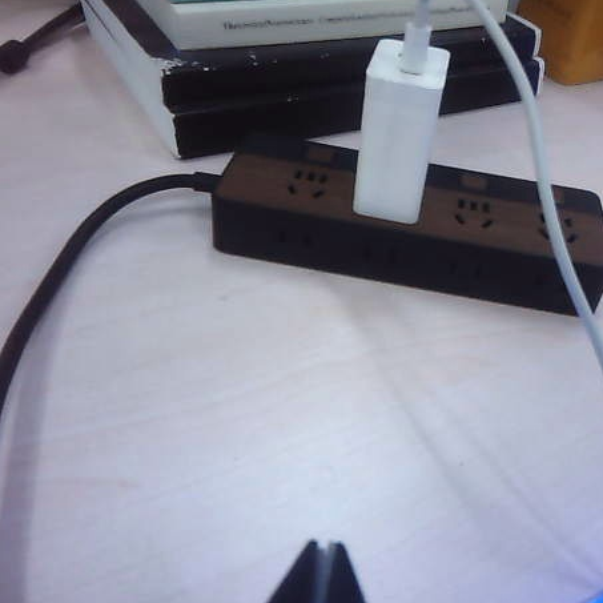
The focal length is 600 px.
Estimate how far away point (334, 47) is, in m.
0.394
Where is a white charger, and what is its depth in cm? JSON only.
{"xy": [406, 72], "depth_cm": 25.4}
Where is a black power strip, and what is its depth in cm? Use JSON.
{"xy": [477, 242], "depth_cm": 28.5}
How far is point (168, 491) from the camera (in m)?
0.211
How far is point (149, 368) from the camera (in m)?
0.248
